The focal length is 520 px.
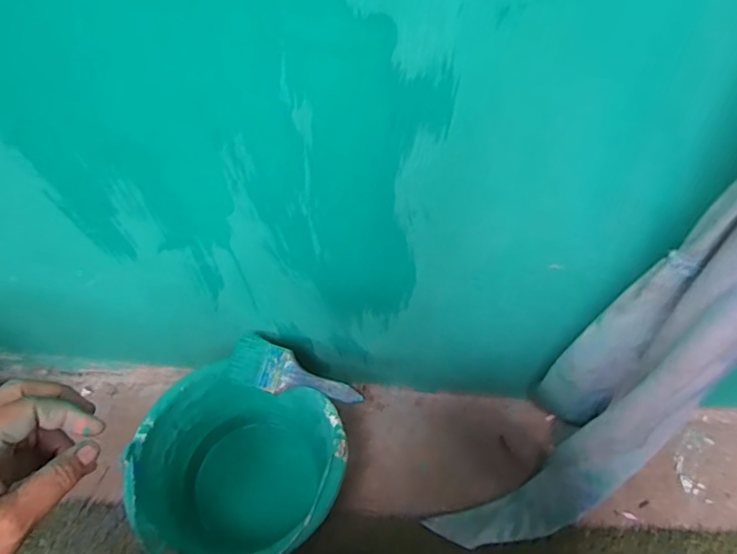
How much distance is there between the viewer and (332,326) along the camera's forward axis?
2.171 ft

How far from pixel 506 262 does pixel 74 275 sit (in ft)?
1.623

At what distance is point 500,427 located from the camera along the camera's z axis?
2.545 ft

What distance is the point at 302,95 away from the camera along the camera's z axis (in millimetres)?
382

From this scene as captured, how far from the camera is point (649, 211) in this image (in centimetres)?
44.1

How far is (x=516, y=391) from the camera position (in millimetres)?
785

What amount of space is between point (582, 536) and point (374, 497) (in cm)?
27.9

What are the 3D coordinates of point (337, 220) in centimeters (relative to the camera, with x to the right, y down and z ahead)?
(-3.0, -5.4, 49.8)

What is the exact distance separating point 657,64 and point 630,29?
34 mm

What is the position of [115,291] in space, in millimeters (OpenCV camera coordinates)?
(-318, 19, 655)

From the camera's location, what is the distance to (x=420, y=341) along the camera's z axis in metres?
0.689

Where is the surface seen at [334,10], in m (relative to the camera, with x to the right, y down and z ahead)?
(-0.021, -0.168, 0.330)

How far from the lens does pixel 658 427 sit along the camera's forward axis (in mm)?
486

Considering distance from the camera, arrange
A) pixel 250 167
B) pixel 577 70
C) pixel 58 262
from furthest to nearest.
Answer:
1. pixel 58 262
2. pixel 250 167
3. pixel 577 70

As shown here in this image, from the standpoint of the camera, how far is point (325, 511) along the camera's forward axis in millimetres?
569

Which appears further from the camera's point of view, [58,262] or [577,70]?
[58,262]

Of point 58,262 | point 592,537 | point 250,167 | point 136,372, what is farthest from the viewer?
point 136,372

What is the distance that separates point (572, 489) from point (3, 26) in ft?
2.439

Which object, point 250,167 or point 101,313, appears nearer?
point 250,167

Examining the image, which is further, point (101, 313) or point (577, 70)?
point (101, 313)

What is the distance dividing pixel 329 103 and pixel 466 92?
3.95 inches

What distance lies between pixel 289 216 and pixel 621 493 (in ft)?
1.961

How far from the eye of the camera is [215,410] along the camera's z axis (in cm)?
72.3
